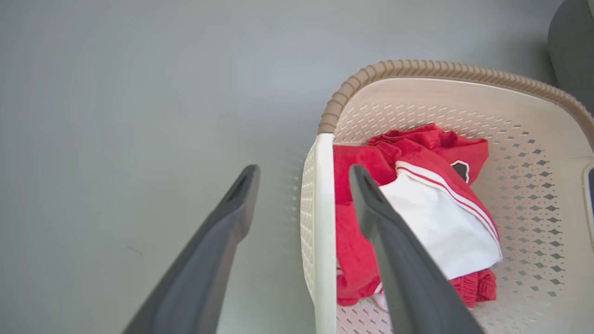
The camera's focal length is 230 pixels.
[INFO] the spot at x=154, y=231 compared to the spot at x=217, y=37, nearer: spot at x=154, y=231
[INFO] nearer of the spot at x=46, y=96 and the spot at x=343, y=40: spot at x=46, y=96
[INFO] the spot at x=488, y=240 depth (centimetres): 20
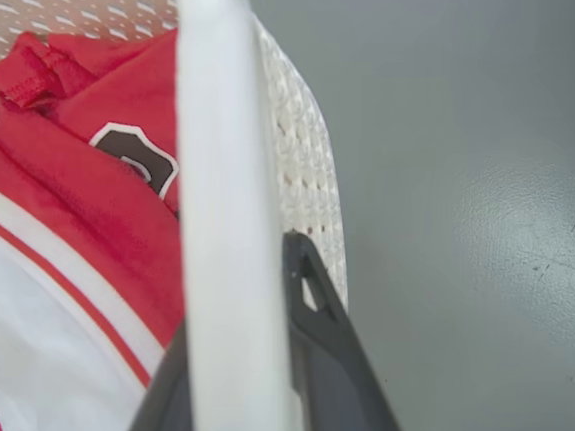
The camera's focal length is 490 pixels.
[INFO] the spot at x=28, y=365 depth (centimetres): 17
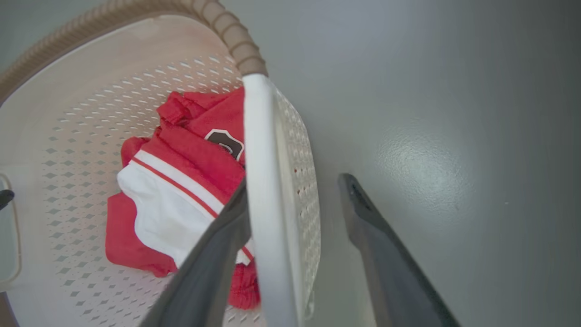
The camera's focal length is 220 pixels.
[INFO] the spot at x=327, y=96 depth (centimetres): 20
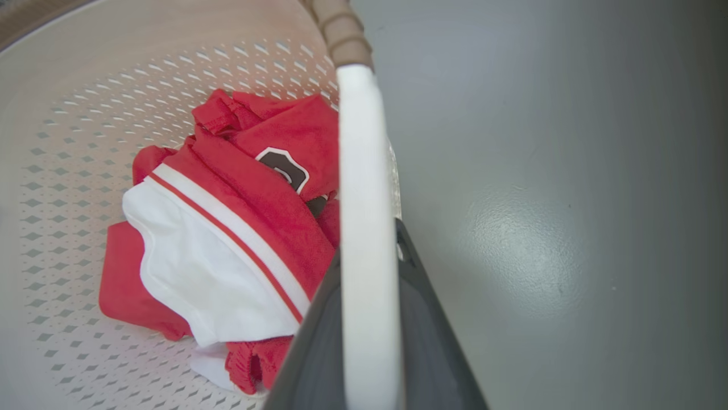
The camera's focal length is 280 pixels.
[INFO] the spot at x=522, y=278 depth (centimetres): 18
